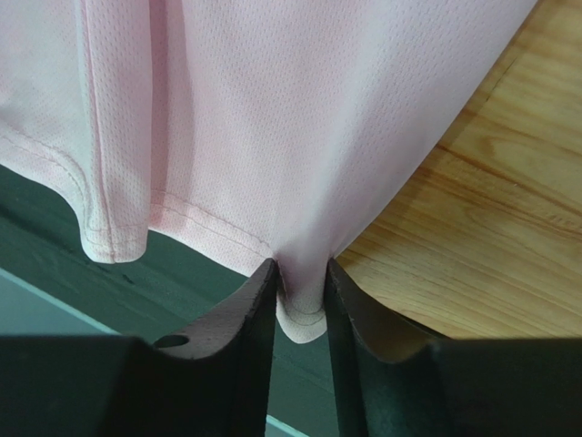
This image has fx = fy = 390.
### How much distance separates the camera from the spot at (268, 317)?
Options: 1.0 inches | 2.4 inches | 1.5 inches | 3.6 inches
3.6 inches

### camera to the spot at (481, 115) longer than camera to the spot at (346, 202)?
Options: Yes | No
No

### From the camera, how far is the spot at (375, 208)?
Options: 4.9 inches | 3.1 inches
4.9 inches

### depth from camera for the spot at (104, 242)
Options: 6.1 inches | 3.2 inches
6.1 inches

